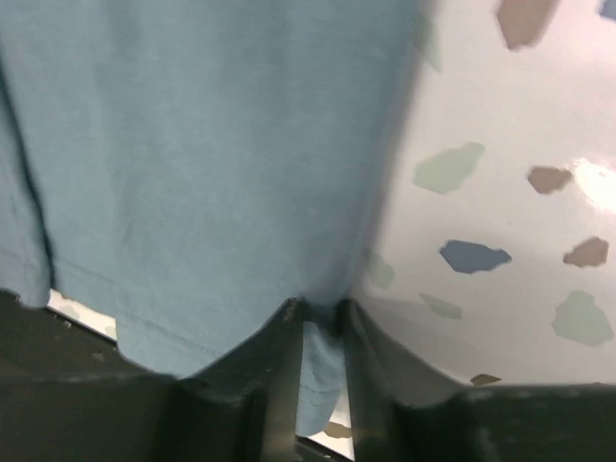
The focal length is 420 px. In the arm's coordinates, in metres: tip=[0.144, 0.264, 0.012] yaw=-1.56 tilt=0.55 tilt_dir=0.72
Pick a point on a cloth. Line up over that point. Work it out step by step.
Cloth: pixel (185, 149)
Going straight down, the gripper lands at: (321, 308)
Gap right in the image ≈ -0.046 m
Gap up in the image ≈ 0.054 m
Image right, in the arm's axes = (cos(yaw), sin(yaw)) = (cos(-1.56), sin(-1.56)) = (0.011, -1.000)
Image up, in the arm's axes = (-sin(yaw), cos(yaw)) = (1.000, 0.011)
Move = gap right × image right + gap up × image up = -0.046 × (0.011, -1.000) + 0.054 × (1.000, 0.011) = (0.053, 0.047) m
Target = tip + move = (0.144, 0.264) + (0.053, 0.047) = (0.197, 0.311) m
Distance to move = √(0.053² + 0.047²) = 0.071 m
Lined up already (within 0.02 m)? 0.071 ≥ 0.02, so no
